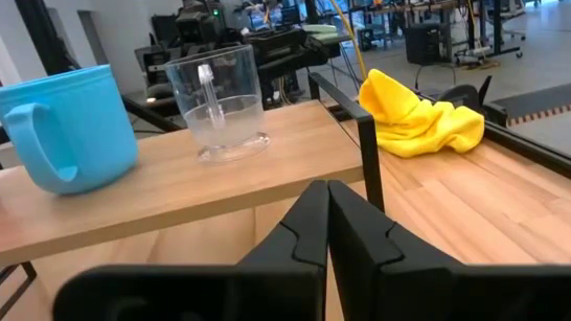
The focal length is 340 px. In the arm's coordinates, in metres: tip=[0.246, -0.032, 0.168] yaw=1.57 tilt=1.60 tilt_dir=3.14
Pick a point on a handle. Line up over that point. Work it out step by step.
Handle: at (30, 115)
Spot straight below the gripper: below the picture
Gap right in the picture ≈ -0.191 m
Gap up in the picture ≈ 0.120 m
Picture right, in the arm's axes = (cos(yaw), sin(yaw)) = (cos(1.57), sin(1.57)) = (0.001, 1.000)
Picture up, in the arm's axes = (-sin(yaw), cos(yaw)) = (-1.000, 0.001)
Move = gap right × picture right + gap up × picture up = -0.191 × (0.001, 1.000) + 0.120 × (-1.000, 0.001) = (-0.120, -0.191) m
Goal = tip + move = (0.246, -0.032) + (-0.120, -0.191) = (0.126, -0.223) m
Distance to move = √((-0.120)² + (-0.191)²) = 0.226 m
Lined up already (within 0.02 m)? 0.226 ≥ 0.02, so no
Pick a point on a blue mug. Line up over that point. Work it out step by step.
Blue mug: at (61, 111)
Spot straight below the gripper: below the picture
Gap right in the picture ≈ -0.181 m
Gap up in the picture ≈ 0.136 m
Picture right, in the arm's axes = (cos(yaw), sin(yaw)) = (cos(1.57), sin(1.57)) = (0.001, 1.000)
Picture up, in the arm's axes = (-sin(yaw), cos(yaw)) = (-1.000, 0.001)
Move = gap right × picture right + gap up × picture up = -0.181 × (0.001, 1.000) + 0.136 × (-1.000, 0.001) = (-0.136, -0.181) m
Goal = tip + move = (0.246, -0.032) + (-0.136, -0.181) = (0.110, -0.213) m
Distance to move = √((-0.136)² + (-0.181)²) = 0.226 m
Lined up already (within 0.02 m)? 0.226 ≥ 0.02, so no
